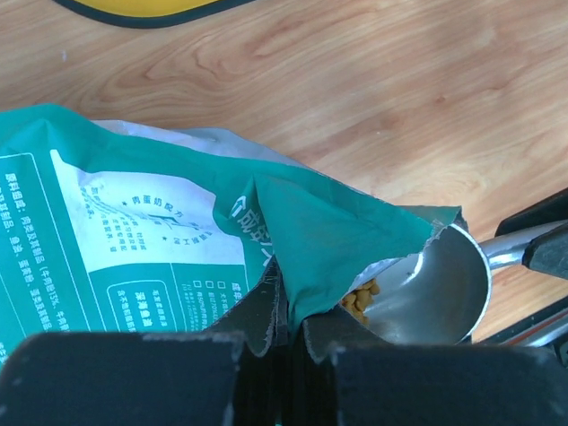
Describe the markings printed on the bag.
It has white Chinese text in outlined boxes, plus a white panel with teal writing.

How distant is the scoop @ (436,282) from the green pouch @ (129,230)? [centimetres]
About 14.5 centimetres, straight-line.

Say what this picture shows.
A black gripper is at a teal-green bag with a metal cup-like scoop at its open end and small brown pieces inside, on a wood-grain surface.

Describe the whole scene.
A teal-green bag with Chinese writing lies on a light wood-grain surface, with a black gripper in front of it at the bottom of the view. At the bag's open end on the right is a shiny metal cup-like scoop, with small brown pieces visible beside it. Part of a yellow object with a black rim shows at the top edge.

Pick the nearer of the green pouch @ (129,230) and point (280,316).
The nearer one is point (280,316).

